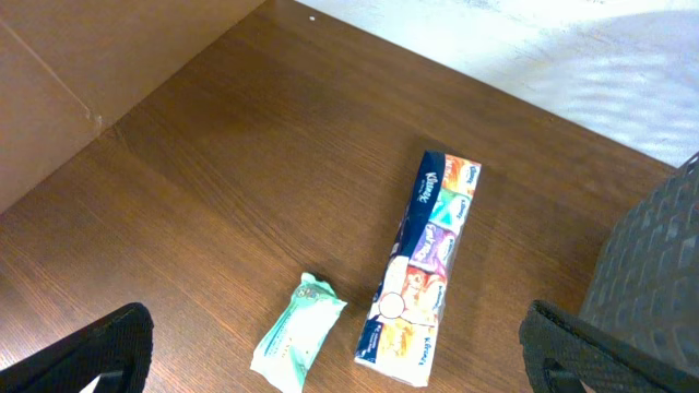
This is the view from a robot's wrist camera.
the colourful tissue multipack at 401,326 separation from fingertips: 11.2 inches.
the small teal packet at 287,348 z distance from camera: 14.2 inches.
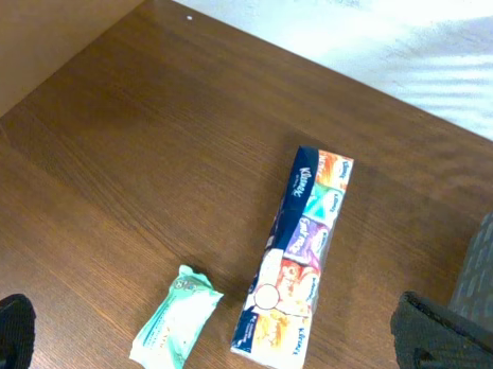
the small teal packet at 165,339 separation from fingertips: 11.8 inches.
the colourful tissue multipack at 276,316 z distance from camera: 14.0 inches.
